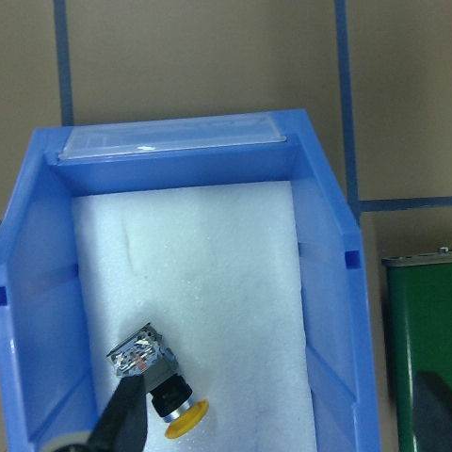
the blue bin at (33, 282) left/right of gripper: left
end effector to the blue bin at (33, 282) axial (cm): 10
